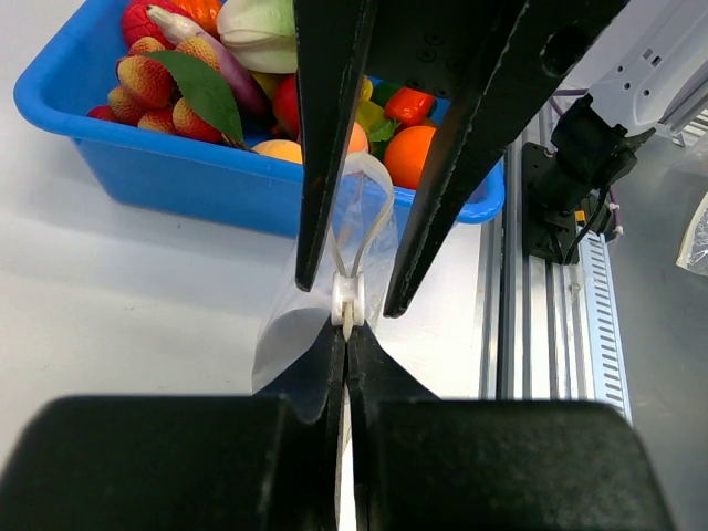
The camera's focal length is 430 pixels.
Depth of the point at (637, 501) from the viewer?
Depth: 3.0 cm.
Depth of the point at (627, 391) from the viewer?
Depth: 44.5 cm.
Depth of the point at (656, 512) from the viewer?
Depth: 3.0 cm.
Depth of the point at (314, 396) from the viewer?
Depth: 8.0 cm.
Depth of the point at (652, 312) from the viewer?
Depth: 51.1 cm.
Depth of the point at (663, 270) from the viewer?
Depth: 55.3 cm.
